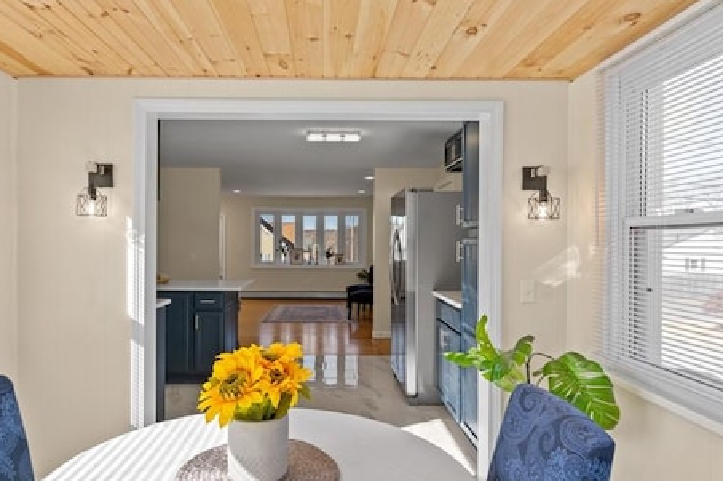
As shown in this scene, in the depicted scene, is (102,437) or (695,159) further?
(102,437)

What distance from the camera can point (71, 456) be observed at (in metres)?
2.53

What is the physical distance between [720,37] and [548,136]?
3.35 ft

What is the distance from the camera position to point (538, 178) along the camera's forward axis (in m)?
2.73

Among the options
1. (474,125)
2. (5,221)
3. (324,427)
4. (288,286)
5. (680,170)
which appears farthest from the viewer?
(288,286)

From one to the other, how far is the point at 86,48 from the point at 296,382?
1897 mm

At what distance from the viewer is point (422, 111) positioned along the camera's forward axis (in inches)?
107

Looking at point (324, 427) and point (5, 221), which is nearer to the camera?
point (324, 427)

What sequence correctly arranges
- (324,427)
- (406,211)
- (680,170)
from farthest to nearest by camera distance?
(406,211) > (680,170) > (324,427)

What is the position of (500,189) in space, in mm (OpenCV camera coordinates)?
(760, -284, 2747)

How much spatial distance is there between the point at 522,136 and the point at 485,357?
126cm

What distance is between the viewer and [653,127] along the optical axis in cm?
222

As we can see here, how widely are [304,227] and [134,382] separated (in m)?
9.43

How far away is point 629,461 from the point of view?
2.30 meters

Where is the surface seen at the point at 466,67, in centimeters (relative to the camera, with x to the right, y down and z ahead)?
(54, -89, 255)

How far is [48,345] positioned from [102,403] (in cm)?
44

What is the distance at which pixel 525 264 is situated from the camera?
2.78 m

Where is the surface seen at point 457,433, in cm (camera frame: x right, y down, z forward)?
(69, 142, 363)

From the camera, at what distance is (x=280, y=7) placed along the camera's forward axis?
1794mm

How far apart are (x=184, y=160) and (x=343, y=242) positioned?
631 centimetres

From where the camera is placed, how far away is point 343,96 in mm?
2685

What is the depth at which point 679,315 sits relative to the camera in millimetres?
2040

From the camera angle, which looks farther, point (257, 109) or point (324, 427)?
point (257, 109)
